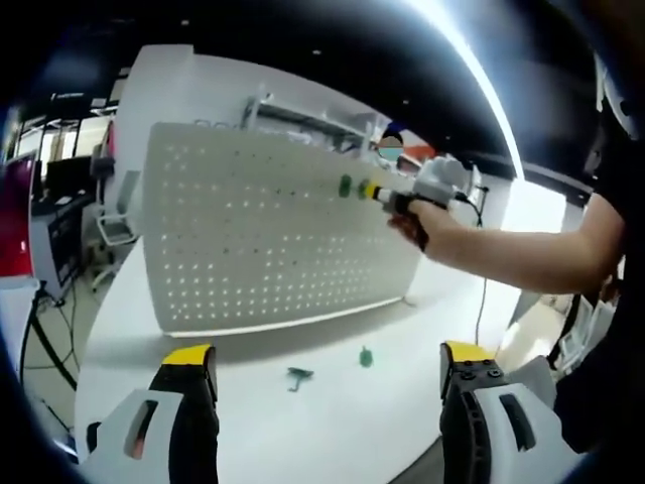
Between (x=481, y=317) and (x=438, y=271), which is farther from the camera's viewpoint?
(x=438, y=271)

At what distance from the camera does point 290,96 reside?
239.9 cm

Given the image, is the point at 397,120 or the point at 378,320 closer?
the point at 378,320

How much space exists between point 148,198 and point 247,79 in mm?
2855

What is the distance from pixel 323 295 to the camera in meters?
0.471

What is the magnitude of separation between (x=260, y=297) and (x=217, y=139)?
0.286 m

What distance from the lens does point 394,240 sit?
53.7cm

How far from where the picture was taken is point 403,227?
0.346 meters

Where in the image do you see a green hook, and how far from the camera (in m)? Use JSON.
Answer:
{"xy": [365, 357], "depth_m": 0.392}

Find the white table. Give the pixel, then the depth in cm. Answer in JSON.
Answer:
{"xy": [333, 424], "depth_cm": 23.9}

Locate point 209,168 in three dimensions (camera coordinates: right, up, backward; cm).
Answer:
(-16.7, 11.1, -25.9)

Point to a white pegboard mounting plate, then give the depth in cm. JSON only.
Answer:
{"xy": [262, 242], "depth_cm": 34.9}

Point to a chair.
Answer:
(109, 227)

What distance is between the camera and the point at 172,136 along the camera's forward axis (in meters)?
0.210

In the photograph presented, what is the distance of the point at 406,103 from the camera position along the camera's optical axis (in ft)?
9.096

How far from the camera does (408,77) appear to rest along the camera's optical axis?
2.082m

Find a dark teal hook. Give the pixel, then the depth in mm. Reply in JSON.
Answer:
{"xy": [298, 374], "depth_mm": 324}

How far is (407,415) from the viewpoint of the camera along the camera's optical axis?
259 millimetres

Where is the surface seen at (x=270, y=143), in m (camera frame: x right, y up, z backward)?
(-0.085, 0.157, -0.294)

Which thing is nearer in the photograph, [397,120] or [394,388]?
[394,388]

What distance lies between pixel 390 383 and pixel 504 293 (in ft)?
3.574

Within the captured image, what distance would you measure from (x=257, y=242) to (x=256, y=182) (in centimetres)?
10.0
